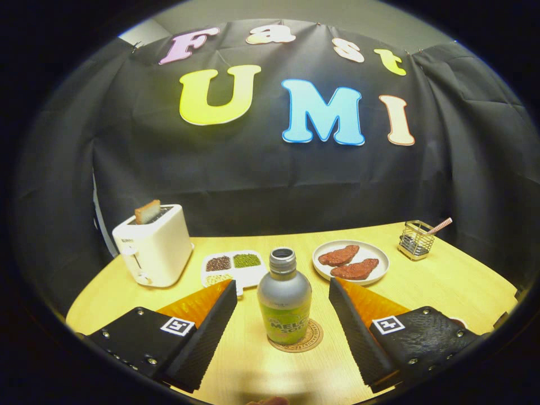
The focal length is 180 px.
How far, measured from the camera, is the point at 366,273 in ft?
1.126

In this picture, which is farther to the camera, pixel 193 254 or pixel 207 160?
pixel 207 160

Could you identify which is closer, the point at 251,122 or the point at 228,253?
the point at 228,253

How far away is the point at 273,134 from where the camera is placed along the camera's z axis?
1.935ft

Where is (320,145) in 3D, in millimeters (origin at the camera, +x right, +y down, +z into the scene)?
(178, -234, 613)

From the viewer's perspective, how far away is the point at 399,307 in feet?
0.243

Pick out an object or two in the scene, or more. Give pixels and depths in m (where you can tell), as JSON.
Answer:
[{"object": "silver bottle", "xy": [284, 301], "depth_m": 0.152}, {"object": "wooden table", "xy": [442, 281]}, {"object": "wire holder", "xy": [416, 238]}, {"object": "round cork coaster", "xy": [311, 337], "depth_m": 0.208}]

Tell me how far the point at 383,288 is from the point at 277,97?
73.4 centimetres

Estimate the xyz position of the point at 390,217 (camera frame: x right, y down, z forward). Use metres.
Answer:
(0.547, 0.076, 0.709)

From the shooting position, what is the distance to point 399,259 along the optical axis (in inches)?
15.44

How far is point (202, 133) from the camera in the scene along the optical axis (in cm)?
56.6

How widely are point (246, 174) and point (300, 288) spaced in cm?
50.6

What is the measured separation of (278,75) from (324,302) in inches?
32.70

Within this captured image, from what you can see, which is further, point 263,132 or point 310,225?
point 310,225

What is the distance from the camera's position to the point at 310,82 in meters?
0.561

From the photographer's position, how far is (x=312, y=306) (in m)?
0.292

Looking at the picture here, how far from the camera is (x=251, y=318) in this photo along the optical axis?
27.3 centimetres

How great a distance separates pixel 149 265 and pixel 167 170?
413mm
